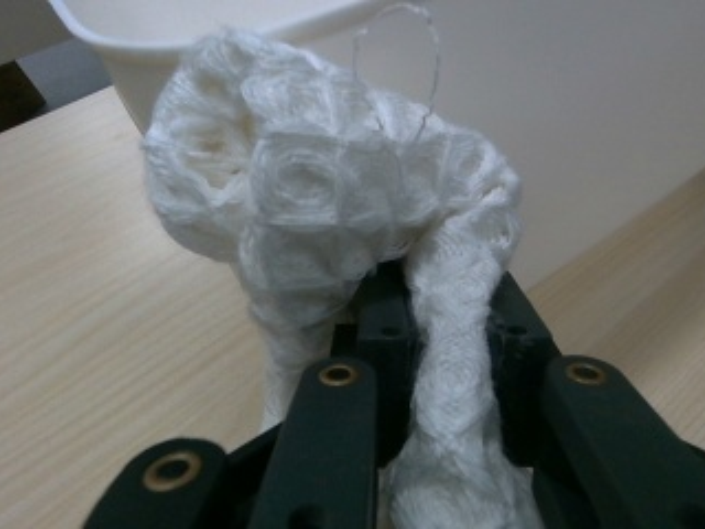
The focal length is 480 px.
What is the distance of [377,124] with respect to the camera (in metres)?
0.08

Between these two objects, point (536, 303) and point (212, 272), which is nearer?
point (536, 303)

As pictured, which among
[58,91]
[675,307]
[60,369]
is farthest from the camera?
[58,91]

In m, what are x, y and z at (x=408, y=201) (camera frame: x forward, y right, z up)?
(0.088, 0.011, 0.012)

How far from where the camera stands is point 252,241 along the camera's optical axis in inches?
3.29

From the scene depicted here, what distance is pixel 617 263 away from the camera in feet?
0.70

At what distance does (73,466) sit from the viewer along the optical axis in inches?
8.00

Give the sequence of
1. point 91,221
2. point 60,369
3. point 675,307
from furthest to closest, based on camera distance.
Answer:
point 91,221 → point 60,369 → point 675,307

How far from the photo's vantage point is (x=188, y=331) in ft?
0.78

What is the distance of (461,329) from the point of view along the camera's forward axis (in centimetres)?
8.0

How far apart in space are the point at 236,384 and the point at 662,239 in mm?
209

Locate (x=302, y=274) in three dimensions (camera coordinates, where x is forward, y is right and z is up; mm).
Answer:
(85, -8, -2)

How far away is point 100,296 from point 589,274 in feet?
0.81

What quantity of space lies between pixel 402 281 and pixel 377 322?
0.01m

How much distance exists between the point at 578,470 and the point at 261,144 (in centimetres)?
6.5

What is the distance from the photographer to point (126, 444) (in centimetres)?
20.5

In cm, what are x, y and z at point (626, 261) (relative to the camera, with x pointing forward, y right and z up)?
(21.4, 12.9, 0.2)

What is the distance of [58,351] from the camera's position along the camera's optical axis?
24.4cm

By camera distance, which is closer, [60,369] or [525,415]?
[525,415]

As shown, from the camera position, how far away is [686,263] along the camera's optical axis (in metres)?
0.21

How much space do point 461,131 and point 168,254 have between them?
0.726 feet

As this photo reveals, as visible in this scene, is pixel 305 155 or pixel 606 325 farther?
pixel 606 325

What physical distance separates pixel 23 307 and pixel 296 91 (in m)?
0.25
